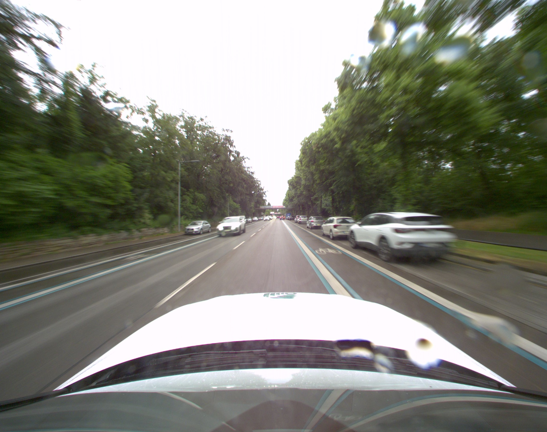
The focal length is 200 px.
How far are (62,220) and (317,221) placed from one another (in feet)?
66.2

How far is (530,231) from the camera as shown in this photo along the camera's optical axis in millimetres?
9879

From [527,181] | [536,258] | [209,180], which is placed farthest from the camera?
[209,180]

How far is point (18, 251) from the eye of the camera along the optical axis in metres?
9.35

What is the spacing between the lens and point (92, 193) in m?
12.5

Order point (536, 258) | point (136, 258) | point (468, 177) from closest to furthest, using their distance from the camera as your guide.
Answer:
point (536, 258), point (136, 258), point (468, 177)

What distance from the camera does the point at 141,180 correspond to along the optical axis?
21.0 meters

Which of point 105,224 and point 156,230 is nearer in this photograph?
point 105,224

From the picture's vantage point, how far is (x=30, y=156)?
10622 millimetres

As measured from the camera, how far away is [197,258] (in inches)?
306

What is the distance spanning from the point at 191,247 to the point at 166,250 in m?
1.18

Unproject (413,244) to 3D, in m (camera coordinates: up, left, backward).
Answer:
(-0.86, -3.95, -5.96)

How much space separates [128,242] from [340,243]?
49.0ft

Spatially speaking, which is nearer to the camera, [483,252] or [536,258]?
[536,258]

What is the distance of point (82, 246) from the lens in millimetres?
12379

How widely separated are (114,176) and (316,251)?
1403cm

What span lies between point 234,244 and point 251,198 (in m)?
52.3

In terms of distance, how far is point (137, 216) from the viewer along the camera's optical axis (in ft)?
60.7

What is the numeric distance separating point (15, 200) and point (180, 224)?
16.2 meters

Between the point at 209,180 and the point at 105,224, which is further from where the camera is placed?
the point at 209,180

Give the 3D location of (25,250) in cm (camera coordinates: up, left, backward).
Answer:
(-168, 1183, -963)

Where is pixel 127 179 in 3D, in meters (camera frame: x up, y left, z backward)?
(2.66, 11.53, -15.75)

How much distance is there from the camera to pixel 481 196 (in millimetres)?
15171
